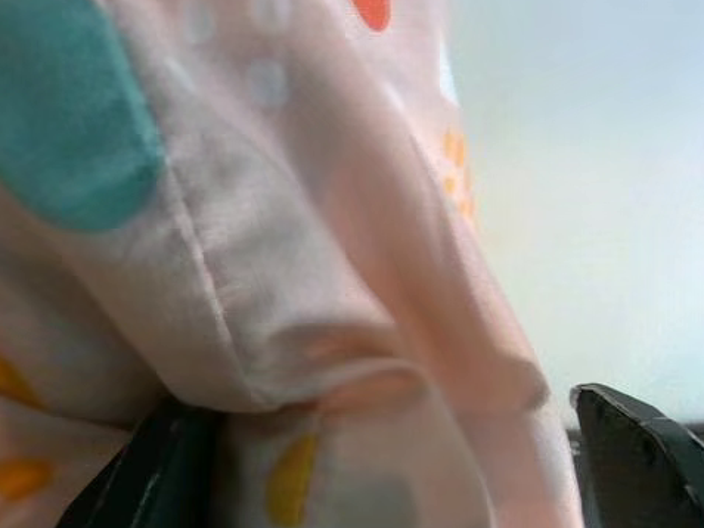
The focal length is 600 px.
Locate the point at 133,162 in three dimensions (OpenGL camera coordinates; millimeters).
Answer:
(-24, 11, -66)

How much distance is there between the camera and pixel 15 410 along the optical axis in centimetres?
8.6

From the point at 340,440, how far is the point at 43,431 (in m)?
0.044

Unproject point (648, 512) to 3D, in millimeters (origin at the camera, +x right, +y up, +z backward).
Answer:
(42, -36, -84)

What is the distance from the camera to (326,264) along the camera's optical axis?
8.3 centimetres

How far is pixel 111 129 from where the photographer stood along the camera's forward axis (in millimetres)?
65

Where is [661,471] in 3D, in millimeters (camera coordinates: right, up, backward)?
(43, -29, -82)

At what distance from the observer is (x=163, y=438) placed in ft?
0.258

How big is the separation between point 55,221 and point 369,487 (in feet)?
0.176

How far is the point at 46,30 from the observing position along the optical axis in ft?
0.205

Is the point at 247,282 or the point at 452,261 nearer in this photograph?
the point at 247,282

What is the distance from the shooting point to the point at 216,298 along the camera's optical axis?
0.233ft

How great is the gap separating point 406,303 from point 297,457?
0.110 feet

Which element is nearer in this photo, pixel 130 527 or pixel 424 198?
pixel 130 527

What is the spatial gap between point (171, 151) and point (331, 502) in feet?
0.166

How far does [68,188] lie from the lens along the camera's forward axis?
67 millimetres

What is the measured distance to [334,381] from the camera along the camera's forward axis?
0.282 ft

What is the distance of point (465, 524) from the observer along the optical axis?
0.281 feet

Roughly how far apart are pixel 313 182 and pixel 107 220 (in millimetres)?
31
